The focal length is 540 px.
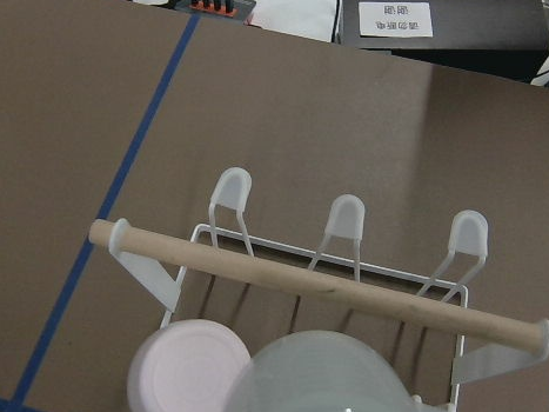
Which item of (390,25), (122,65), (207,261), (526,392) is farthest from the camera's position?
(390,25)

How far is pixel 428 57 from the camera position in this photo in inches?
23.29

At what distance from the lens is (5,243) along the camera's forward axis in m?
0.475

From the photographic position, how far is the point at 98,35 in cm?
55.7

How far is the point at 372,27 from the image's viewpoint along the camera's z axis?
1.951 feet

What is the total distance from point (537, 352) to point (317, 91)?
13.02 inches

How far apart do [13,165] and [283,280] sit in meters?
0.343

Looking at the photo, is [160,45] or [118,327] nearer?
[118,327]

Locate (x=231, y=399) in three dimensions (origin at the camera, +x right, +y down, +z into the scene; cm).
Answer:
(-1.3, 6.0, 17.1)

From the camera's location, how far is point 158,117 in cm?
51.9

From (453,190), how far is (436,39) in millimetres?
200

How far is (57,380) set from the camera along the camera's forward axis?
0.431 metres

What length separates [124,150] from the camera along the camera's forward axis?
0.506 m

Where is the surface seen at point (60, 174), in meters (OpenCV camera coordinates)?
(-0.195, -0.029, 0.498)

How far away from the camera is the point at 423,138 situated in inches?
19.72

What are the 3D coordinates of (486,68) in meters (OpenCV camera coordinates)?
(0.239, -0.155, 0.603)

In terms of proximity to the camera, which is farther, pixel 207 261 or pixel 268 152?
pixel 268 152

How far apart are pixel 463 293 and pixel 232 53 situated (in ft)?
1.035

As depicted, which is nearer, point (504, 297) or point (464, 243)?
point (464, 243)

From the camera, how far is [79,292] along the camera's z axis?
0.457m

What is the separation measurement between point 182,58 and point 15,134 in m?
0.175

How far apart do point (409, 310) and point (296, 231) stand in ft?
0.689

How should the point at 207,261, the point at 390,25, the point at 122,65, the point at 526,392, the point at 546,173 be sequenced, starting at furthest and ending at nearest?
1. the point at 390,25
2. the point at 122,65
3. the point at 546,173
4. the point at 526,392
5. the point at 207,261
